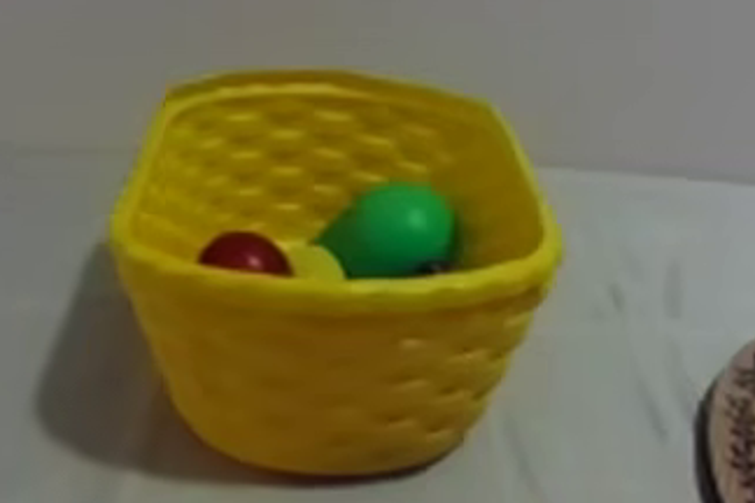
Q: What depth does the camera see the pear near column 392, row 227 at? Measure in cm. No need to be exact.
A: Around 46cm
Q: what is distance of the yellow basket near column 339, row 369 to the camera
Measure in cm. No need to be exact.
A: Around 33cm
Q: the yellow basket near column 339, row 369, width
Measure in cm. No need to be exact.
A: Around 17cm
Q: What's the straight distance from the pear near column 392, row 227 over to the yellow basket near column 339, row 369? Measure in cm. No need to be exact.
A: Around 15cm
